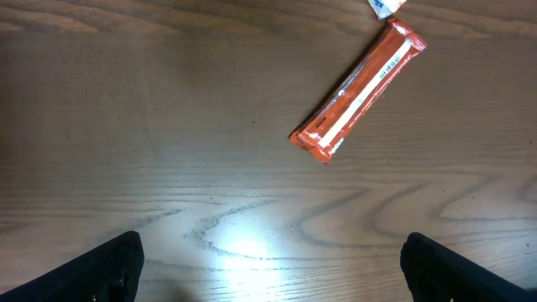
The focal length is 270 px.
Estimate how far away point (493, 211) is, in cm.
38.1
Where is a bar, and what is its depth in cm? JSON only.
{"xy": [358, 91], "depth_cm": 29.5}
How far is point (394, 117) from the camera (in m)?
0.33
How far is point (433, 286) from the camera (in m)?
0.08
